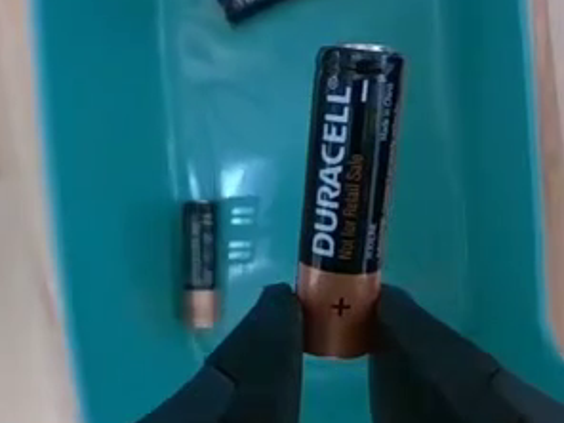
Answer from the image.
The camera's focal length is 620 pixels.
The distance from the camera to the battery at (361, 71) is 9 centimetres.
A straight line from the battery at (361, 71) to the teal tray at (174, 90) would be 16 centimetres long.
At full length, the battery at (361, 71) measures close to 5 centimetres.
